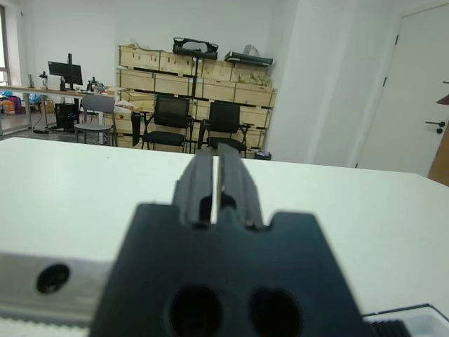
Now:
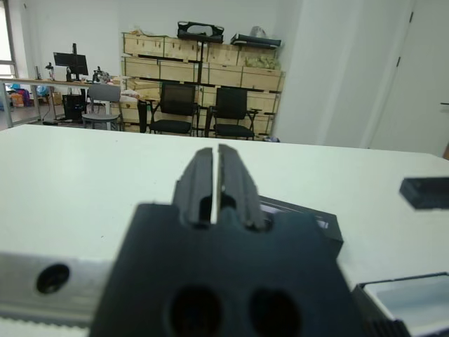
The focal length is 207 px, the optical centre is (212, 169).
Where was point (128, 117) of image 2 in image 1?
[121, 128]
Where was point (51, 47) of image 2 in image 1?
[46, 56]
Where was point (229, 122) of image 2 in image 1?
[222, 135]
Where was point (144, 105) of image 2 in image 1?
[138, 117]
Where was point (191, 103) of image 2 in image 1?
[185, 116]
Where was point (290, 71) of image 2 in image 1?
[281, 89]
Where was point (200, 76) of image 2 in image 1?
[194, 90]
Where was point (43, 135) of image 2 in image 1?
[34, 149]
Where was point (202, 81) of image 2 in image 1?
[196, 95]
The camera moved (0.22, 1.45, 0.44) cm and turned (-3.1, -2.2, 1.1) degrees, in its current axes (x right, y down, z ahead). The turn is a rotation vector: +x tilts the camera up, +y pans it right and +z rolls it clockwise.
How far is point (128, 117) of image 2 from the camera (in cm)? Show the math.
In image 1: (121, 128)
Lens distortion: small
Without the rotation = (121, 128) rotated by (3.1, 2.2, -1.1) degrees = (128, 119)
Shift in y = 119 - 117 = 2 px, too small to triangulate
Estimated depth ≈ 256.9 cm
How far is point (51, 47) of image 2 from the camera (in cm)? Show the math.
In image 1: (46, 56)
Lens distortion: small
Without the rotation = (46, 56) rotated by (3.1, 2.2, -1.1) degrees = (52, 48)
Shift in x = 52 - 51 = 1 px, too small to triangulate
Estimated depth ≈ 343.3 cm
